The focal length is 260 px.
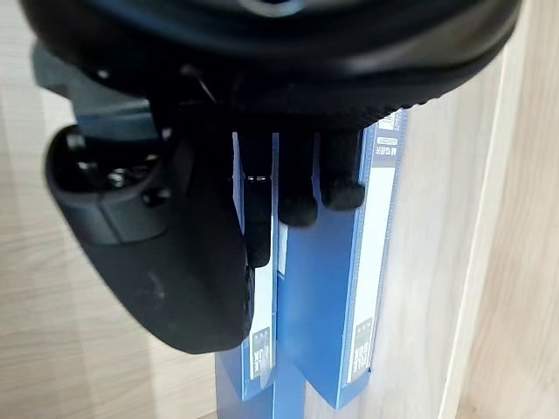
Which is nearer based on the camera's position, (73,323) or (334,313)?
(334,313)

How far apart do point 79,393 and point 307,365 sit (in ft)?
1.25

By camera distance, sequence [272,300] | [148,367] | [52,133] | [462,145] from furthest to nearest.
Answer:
1. [148,367]
2. [52,133]
3. [272,300]
4. [462,145]

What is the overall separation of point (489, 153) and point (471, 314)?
78 mm

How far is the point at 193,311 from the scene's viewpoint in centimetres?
6.9

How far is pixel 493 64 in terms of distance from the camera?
10.2 cm

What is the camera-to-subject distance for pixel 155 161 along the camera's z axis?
0.167 ft

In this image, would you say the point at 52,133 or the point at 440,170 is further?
the point at 52,133

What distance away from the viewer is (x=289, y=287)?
173 mm

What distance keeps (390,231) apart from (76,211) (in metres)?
0.14

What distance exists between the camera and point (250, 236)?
4.94 inches

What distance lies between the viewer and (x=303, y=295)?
0.16m

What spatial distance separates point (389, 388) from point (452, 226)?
10.5 cm

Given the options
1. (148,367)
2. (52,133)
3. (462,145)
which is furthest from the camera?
(148,367)

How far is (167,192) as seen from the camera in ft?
0.17

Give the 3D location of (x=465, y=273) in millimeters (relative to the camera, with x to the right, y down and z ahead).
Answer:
(80, 28, 116)

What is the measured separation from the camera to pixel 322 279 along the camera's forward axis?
0.482ft

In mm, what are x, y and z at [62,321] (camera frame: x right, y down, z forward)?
(-288, 143, 333)

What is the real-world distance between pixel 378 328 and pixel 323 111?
0.459 ft

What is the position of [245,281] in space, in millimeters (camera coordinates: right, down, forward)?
(-14, 24, 90)

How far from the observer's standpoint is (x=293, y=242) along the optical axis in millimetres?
163
